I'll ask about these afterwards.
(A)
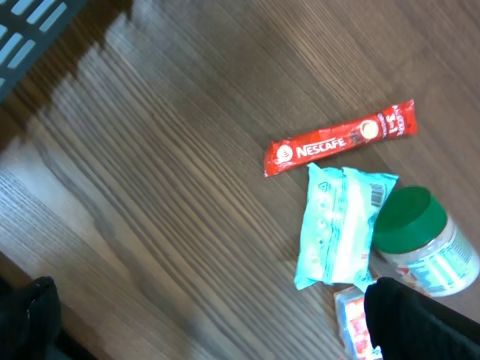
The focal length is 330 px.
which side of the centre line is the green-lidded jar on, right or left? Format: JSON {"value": "right"}
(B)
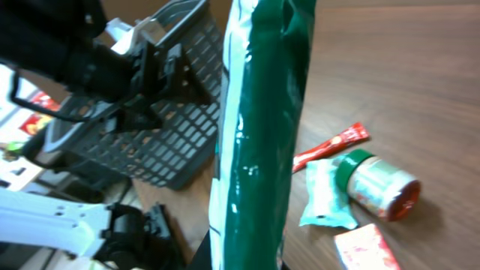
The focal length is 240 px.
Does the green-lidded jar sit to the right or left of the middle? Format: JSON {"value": "right"}
